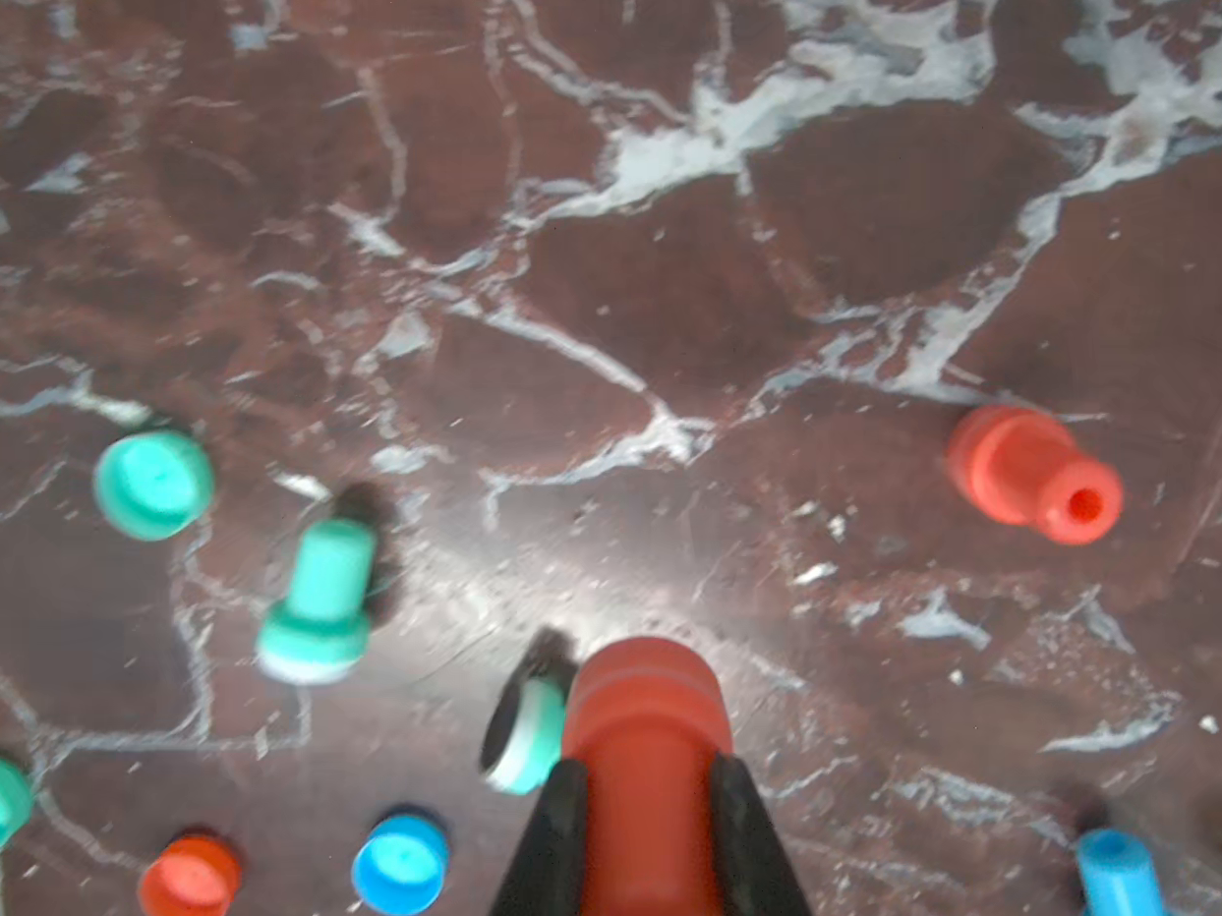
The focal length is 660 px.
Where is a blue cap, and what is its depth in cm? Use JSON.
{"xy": [399, 867], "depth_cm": 20.5}
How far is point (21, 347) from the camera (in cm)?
17.8
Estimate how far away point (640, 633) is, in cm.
19.0
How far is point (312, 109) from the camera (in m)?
0.164
